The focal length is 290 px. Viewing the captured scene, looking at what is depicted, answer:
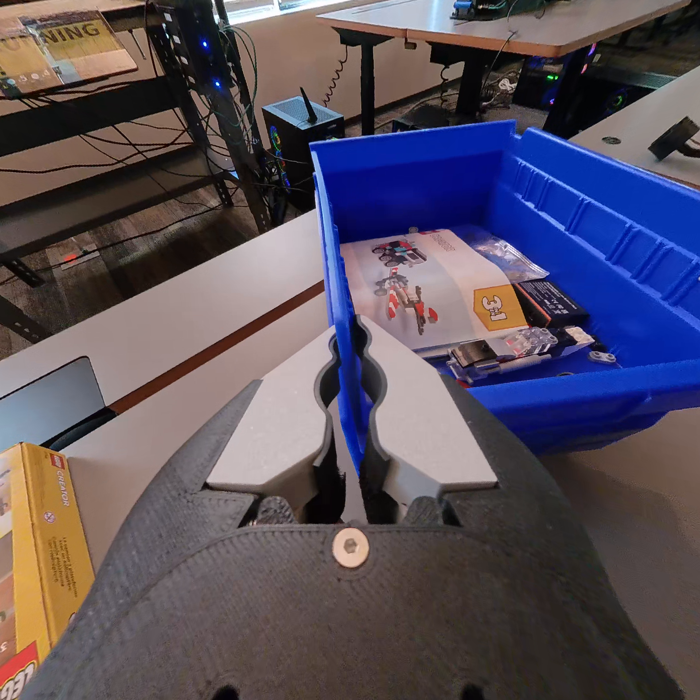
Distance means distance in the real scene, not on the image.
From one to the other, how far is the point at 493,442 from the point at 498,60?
1.905 metres

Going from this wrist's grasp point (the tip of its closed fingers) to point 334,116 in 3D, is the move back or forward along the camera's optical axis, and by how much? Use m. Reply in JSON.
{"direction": "forward", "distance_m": 1.306}

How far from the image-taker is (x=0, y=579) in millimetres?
199

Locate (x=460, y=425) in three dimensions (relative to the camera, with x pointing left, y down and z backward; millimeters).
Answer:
(-29, 20, -78)

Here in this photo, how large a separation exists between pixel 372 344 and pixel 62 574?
0.290m

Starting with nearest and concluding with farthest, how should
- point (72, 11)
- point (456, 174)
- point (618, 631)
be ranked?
point (618, 631) < point (456, 174) < point (72, 11)

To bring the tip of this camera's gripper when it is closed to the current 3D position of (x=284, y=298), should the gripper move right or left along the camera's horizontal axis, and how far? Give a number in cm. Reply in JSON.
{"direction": "left", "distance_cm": 9.0}

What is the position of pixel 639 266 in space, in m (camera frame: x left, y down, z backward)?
(-0.193, -0.056, -0.196)

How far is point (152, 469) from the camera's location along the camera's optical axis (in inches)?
11.07

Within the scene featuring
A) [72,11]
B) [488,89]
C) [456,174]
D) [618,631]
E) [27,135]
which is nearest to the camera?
[618,631]

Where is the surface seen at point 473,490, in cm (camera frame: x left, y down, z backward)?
(-2.7, 3.0, -6.3)

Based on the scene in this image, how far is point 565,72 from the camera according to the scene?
6.038 feet

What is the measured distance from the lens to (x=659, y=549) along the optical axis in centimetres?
22.5

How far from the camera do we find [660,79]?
147.6 cm

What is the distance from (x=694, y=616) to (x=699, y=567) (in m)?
0.034

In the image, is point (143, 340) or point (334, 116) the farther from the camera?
point (334, 116)

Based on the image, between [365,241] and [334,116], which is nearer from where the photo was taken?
[365,241]

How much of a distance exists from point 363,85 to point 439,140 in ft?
6.856

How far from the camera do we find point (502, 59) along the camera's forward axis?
1297 mm

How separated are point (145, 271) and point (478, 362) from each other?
1.974 m

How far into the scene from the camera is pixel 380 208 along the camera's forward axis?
0.337 m

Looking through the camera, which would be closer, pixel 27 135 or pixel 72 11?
pixel 72 11

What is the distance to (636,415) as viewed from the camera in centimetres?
15.3

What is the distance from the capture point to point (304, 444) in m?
0.073

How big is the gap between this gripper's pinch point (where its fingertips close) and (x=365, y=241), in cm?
20.2

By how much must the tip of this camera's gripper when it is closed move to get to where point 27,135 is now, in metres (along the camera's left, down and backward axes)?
(1.425, -0.931, -1.146)

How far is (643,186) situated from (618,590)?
11.08 inches
